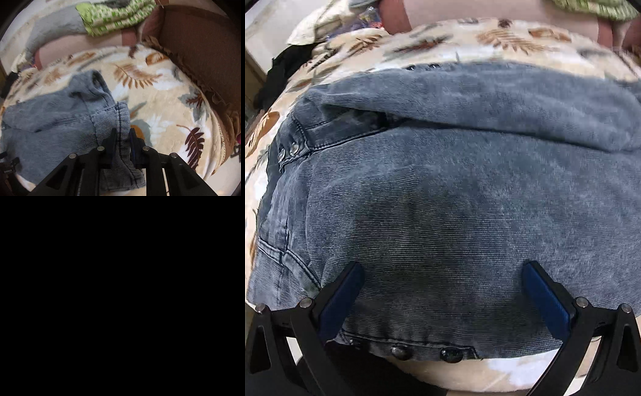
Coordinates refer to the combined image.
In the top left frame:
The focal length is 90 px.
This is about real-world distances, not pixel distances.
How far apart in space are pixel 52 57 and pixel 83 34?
28.2 centimetres

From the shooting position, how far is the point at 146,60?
35.7 cm

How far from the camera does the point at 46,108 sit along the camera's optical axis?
17.1 cm

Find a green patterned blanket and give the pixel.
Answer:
(114, 16)

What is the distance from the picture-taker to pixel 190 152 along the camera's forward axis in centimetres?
13.4

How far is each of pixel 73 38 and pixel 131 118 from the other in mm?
610

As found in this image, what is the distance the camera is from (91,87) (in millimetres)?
168

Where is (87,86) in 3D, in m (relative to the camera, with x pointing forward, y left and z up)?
(0.168, 0.067, 0.038)

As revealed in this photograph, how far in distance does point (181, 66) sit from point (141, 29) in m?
0.382

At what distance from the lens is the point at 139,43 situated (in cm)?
50.6

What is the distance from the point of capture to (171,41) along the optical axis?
1.223ft

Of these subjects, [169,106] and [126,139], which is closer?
[126,139]

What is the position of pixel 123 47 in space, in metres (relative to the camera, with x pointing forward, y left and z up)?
(0.492, -0.010, 0.369)

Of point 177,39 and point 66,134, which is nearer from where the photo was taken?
point 66,134

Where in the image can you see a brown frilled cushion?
[203,49]

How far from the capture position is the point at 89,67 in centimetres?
34.2

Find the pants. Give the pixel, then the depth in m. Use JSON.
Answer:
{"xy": [52, 117], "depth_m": 0.164}

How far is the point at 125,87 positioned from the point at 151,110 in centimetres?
9.9

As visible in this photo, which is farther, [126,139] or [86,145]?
[86,145]

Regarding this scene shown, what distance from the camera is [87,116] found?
182 millimetres
